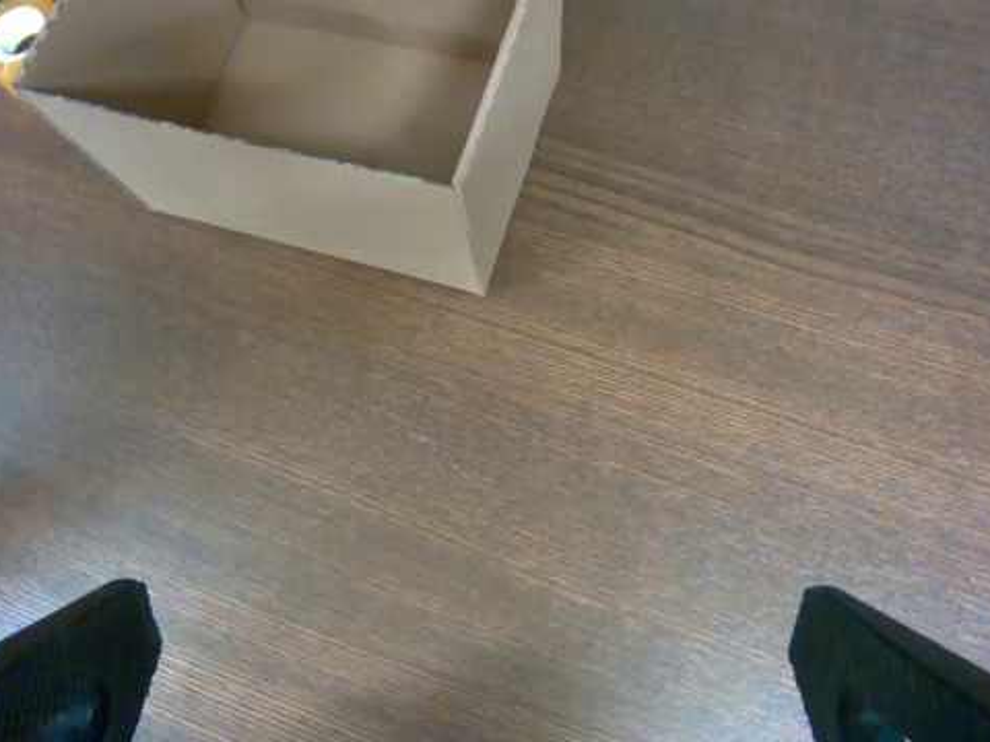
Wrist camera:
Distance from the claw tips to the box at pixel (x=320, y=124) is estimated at 33.1 cm.
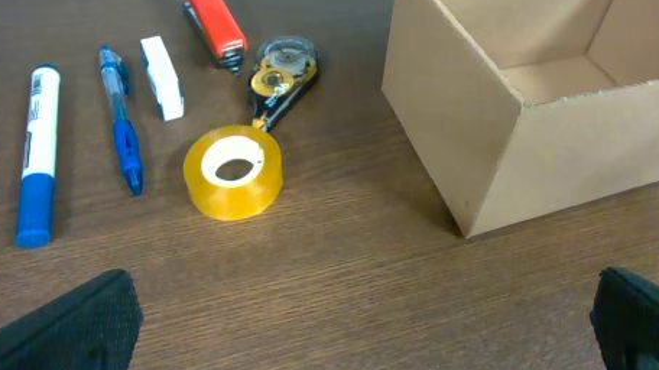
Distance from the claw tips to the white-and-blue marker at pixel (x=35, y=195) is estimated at 22.8 cm.
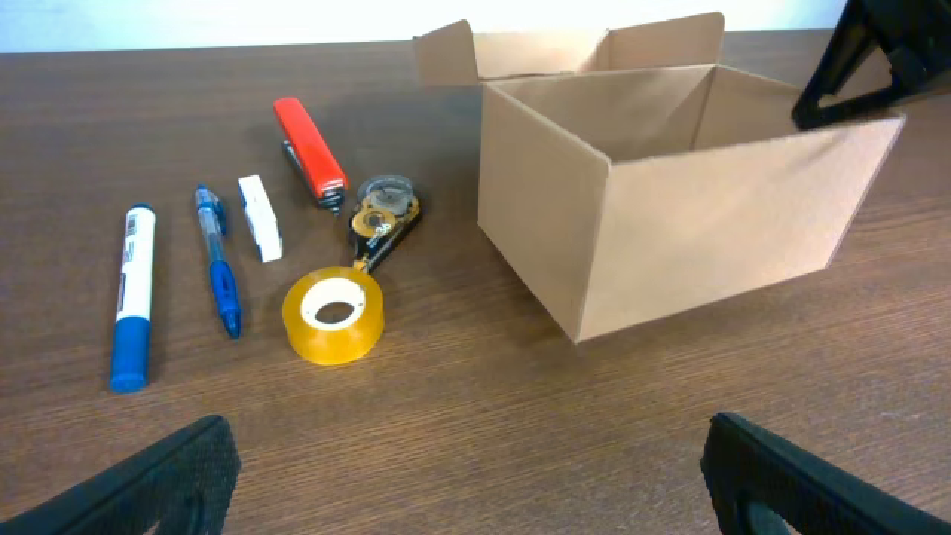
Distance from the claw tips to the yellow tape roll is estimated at 17.2 cm.
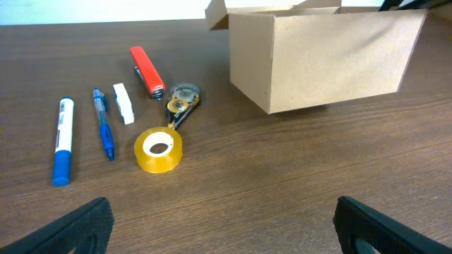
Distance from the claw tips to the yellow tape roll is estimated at 17.2 cm.
